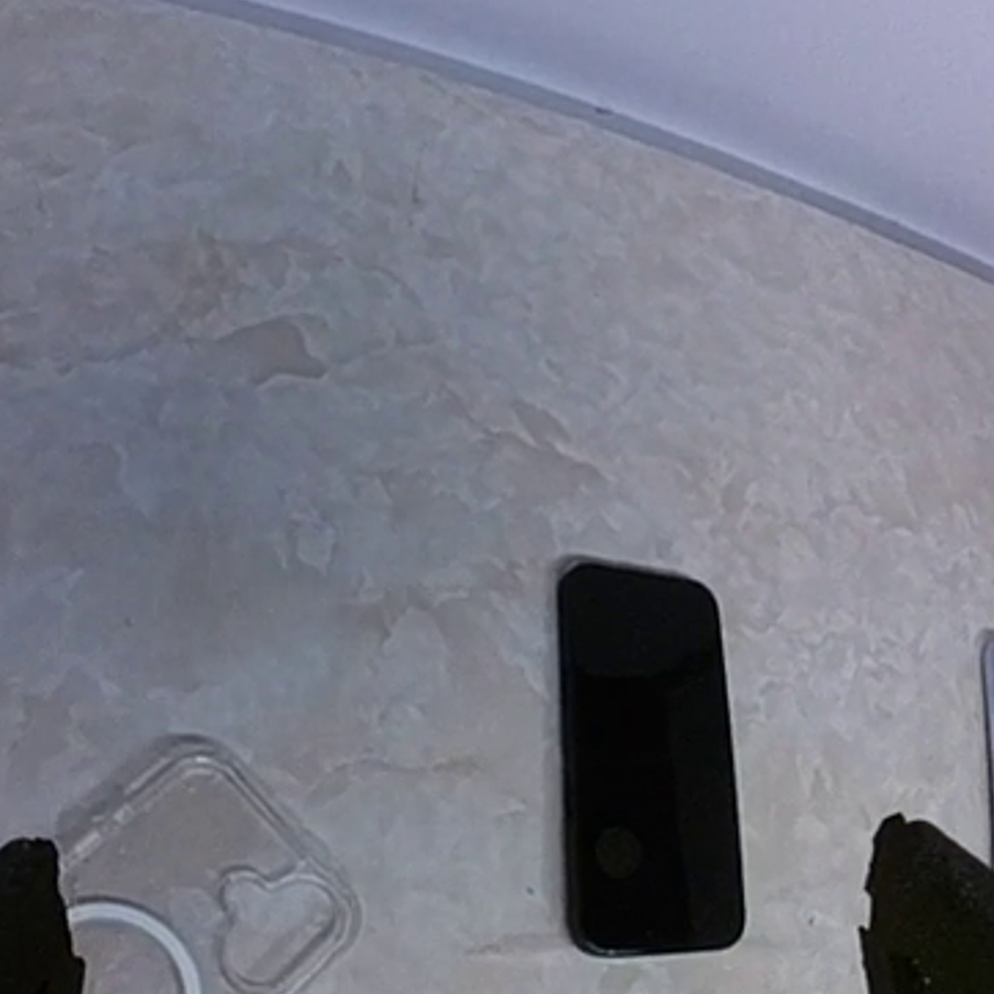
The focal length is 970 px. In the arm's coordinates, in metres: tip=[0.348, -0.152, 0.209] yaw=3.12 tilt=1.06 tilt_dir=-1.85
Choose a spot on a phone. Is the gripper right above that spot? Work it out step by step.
Phone: at (652, 805)
Spot straight below the gripper: (191, 924)
Error right in the image: about 0.161 m
Error up in the image: about 0.044 m
Image right, in the arm's axes = (cos(yaw), sin(yaw)) = (cos(3.12), sin(3.12)) = (-1.000, 0.022)
Image up, in the arm's axes = (-sin(yaw), cos(yaw)) = (-0.022, -1.000)
Move = error right * image right + error up * image up = 0.161 * (-1.000, 0.022) + 0.044 * (-0.022, -1.000) = (-0.162, -0.040) m
New position = tip + move = (0.348, -0.152) + (-0.162, -0.040) = (0.186, -0.192) m
Distance to move = sqrt((-0.162)^2 + (-0.040)^2) = 0.167 m
Lined up (within 0.02 m)? 0.167 >= 0.02, so no
